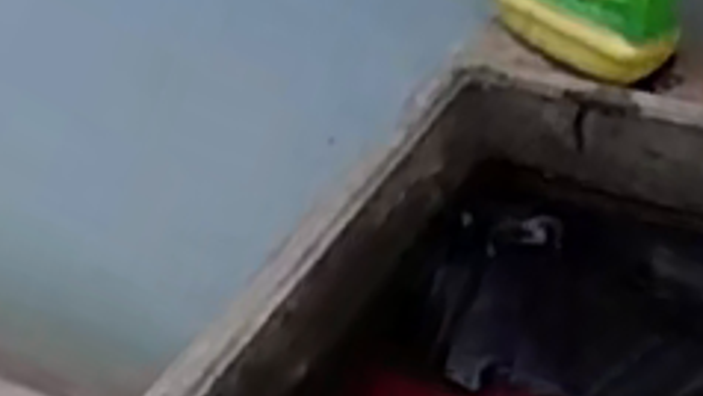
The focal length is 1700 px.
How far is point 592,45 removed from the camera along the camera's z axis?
1172mm

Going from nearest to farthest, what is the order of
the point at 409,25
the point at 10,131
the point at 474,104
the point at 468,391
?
the point at 468,391
the point at 474,104
the point at 409,25
the point at 10,131

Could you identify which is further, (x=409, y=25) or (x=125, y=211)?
(x=125, y=211)

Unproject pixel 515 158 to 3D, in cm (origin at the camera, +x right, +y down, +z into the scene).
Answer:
(12.1, -2.9, 124.7)

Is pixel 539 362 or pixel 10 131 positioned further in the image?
pixel 10 131

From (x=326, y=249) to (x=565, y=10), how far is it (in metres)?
0.25

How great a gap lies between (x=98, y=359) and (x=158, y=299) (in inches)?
6.03

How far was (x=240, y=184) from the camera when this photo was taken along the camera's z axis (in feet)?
5.77

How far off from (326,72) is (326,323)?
1.741 feet

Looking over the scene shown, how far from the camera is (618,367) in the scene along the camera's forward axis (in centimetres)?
105.8

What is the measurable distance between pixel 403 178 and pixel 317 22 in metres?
0.40

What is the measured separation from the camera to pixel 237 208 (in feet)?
5.85

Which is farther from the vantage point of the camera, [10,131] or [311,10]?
[10,131]

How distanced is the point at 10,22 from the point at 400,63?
0.43 m

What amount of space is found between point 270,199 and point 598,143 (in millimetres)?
632

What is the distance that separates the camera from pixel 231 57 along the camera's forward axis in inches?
63.00

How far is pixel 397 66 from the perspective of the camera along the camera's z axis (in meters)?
1.54

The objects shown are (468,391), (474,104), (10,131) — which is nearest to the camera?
(468,391)

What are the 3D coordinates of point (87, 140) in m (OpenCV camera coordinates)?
(-0.275, -0.061, 1.797)

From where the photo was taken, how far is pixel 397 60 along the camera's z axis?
152.8cm

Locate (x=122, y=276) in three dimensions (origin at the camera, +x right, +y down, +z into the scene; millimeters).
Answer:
(-257, 87, 1941)

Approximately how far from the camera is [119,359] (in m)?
2.06

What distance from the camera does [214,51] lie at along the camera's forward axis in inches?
63.20
